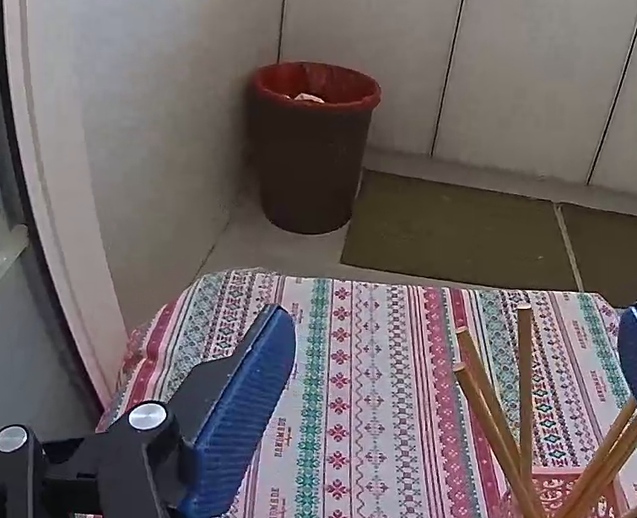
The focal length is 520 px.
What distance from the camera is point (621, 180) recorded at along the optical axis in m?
1.133

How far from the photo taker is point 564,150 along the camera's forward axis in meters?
1.124

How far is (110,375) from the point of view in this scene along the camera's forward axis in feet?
1.536

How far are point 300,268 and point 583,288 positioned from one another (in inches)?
23.10

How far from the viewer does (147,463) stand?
0.080 metres

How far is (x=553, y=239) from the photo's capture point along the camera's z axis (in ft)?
3.690

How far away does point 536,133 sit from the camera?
111.8 centimetres

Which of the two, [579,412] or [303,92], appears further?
[303,92]

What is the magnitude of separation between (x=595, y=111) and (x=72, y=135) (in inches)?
43.33

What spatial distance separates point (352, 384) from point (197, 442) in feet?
1.334

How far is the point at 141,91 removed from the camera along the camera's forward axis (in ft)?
2.072

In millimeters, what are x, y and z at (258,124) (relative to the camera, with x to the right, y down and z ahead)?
(-125, -259, 1007)

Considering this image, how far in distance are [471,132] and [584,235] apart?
375 millimetres

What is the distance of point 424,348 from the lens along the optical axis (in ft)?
1.679

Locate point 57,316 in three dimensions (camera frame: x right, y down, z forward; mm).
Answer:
(-213, 52, 382)

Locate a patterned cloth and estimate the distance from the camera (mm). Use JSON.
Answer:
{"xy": [334, 472], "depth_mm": 408}

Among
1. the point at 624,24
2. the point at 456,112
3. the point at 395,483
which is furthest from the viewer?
the point at 456,112

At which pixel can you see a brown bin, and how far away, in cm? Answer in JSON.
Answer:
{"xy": [313, 156], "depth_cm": 98.4}

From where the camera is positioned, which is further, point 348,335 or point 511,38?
point 511,38
